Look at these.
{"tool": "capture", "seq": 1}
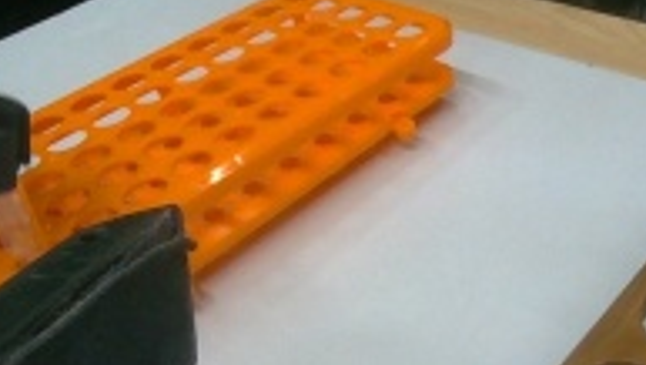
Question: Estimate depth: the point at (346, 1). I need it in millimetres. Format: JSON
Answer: {"estimate_mm": 423}

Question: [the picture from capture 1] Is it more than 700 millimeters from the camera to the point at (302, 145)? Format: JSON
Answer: {"estimate": false}

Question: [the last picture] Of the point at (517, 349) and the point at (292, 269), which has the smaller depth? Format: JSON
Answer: {"estimate": "point at (517, 349)"}

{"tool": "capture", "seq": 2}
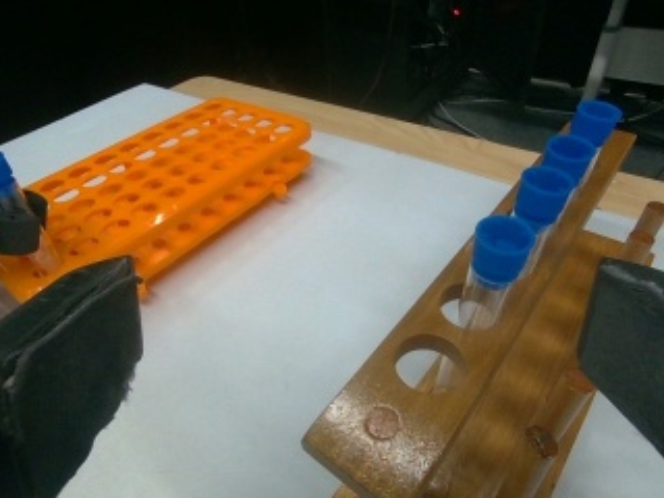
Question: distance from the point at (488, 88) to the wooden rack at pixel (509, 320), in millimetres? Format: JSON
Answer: {"estimate_mm": 2121}

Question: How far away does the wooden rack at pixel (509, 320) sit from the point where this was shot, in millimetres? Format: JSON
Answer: {"estimate_mm": 159}

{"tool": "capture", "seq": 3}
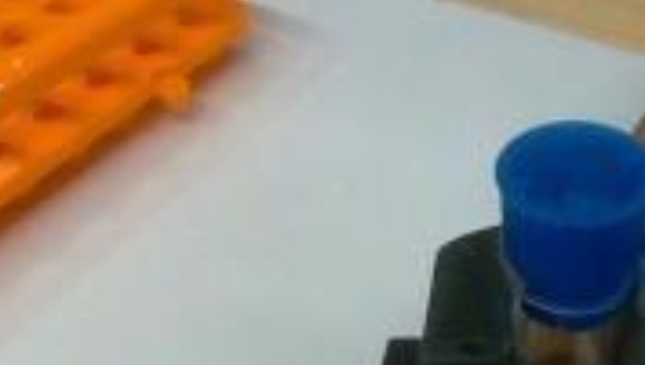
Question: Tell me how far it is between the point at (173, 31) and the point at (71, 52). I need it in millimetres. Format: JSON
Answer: {"estimate_mm": 53}

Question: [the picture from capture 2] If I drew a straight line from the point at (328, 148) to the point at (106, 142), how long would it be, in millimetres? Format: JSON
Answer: {"estimate_mm": 247}

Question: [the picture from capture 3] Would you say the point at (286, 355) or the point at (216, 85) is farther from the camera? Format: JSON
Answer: {"estimate": "point at (216, 85)"}

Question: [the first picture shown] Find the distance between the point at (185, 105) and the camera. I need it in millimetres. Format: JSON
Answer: {"estimate_mm": 367}

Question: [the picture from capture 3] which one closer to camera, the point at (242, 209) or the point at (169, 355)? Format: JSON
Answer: {"estimate": "point at (169, 355)"}

